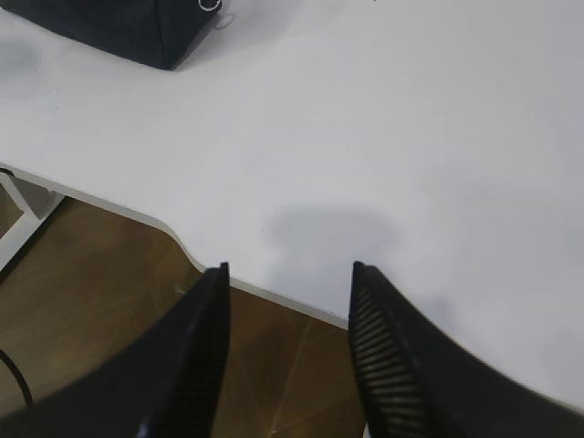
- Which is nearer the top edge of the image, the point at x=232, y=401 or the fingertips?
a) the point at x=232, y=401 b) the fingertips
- b
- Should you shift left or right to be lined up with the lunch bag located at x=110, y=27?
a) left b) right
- a
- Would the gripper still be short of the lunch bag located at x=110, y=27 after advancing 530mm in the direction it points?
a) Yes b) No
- b
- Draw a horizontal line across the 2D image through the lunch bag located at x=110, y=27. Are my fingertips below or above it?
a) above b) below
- b
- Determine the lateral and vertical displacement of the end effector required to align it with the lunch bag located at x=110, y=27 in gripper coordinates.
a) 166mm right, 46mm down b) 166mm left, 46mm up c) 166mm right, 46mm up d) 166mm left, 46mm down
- b
